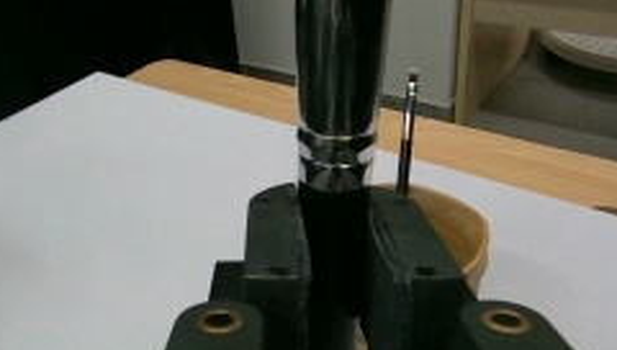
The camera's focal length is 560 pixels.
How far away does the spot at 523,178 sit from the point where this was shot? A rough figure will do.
approx. 446mm

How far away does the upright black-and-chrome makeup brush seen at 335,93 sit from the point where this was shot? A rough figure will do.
approx. 74mm

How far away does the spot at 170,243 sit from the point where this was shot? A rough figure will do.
approx. 385mm

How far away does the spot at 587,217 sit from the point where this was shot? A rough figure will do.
approx. 375mm

